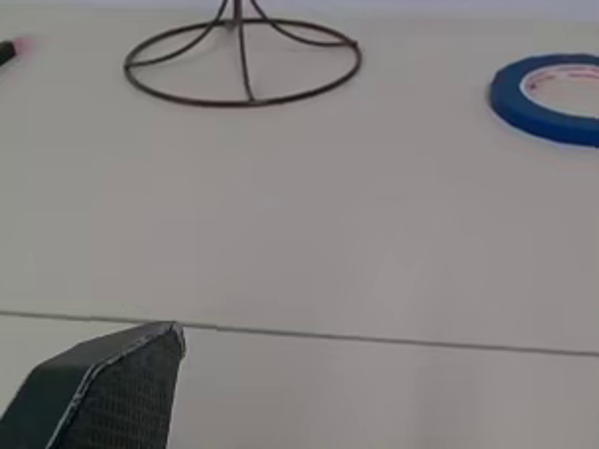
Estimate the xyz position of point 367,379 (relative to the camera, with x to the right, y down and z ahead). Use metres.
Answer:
(0.023, 0.053, 0.262)

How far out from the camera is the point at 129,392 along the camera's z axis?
82mm

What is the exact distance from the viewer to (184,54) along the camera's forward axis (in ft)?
1.81

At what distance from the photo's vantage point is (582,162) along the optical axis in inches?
15.75

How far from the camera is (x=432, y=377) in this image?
261 mm

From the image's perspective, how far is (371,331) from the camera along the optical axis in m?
0.28

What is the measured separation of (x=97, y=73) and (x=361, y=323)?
32.0cm

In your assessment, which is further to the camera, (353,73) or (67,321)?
(353,73)

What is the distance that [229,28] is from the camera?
1.948 feet

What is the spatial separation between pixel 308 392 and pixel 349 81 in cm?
29.0

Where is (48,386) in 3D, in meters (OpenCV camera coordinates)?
(-0.024, 0.015, 0.073)

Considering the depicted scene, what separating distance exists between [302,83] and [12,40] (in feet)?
0.77

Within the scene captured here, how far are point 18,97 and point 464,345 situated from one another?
350mm

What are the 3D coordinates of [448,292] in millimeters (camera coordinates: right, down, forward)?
(59, 27, 304)

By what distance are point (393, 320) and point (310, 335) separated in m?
0.03

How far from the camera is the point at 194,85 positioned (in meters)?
0.51

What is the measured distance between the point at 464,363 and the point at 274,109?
0.806ft

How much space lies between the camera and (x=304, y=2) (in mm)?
618

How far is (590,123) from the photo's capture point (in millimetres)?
420
